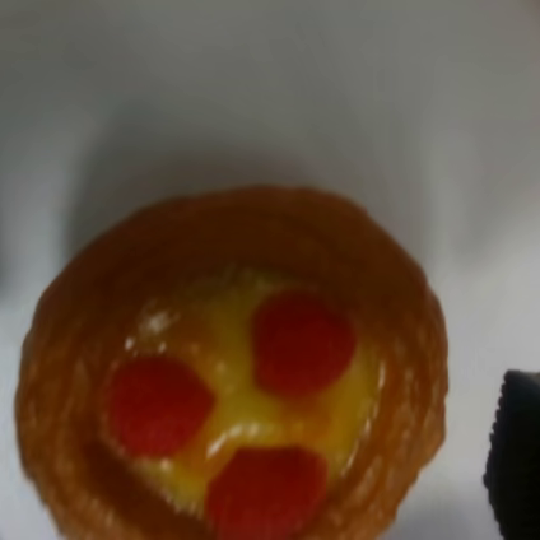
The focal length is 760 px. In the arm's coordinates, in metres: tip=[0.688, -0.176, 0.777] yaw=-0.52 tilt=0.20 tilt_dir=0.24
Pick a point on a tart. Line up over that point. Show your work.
Tart: pixel (232, 368)
Where the gripper would land: (230, 436)
Offset right in the image ≈ 0.000 m
Offset up in the image ≈ 0.012 m
Image right, in the arm's axes = (cos(yaw), sin(yaw)) = (cos(-0.52), sin(-0.52)) = (0.868, -0.497)
Image up, in the arm's axes = (-sin(yaw), cos(yaw)) = (0.497, 0.868)
Move = offset right * image right + offset up * image up = 0.000 * (0.868, -0.497) + 0.012 * (0.497, 0.868) = (0.006, 0.010) m
Target = tip + move = (0.688, -0.176) + (0.006, 0.010) = (0.694, -0.166) m
Length of the move = sqrt(0.006^2 + 0.010^2) = 0.012 m
Lined up to begin with (within 0.02 m)? 0.012 < 0.02, so yes
